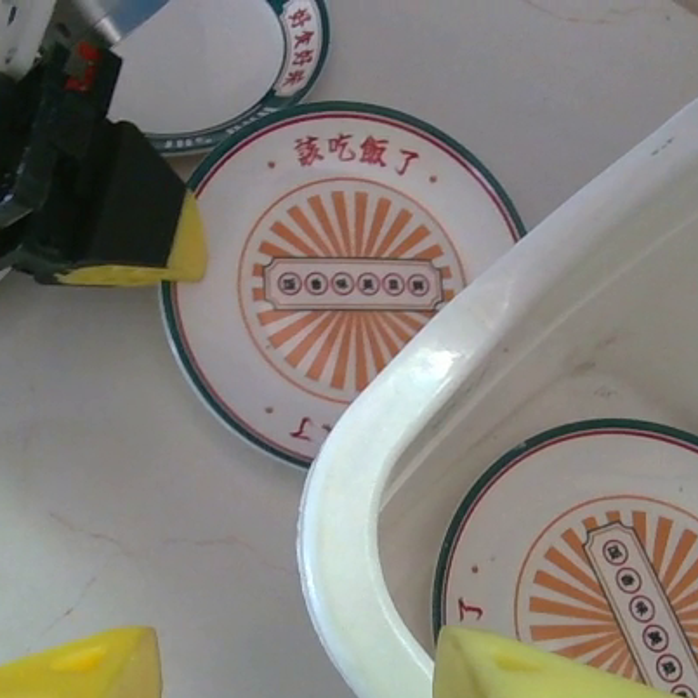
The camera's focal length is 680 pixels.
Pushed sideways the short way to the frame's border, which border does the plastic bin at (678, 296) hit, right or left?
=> right
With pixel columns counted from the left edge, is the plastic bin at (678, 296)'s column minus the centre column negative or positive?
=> positive
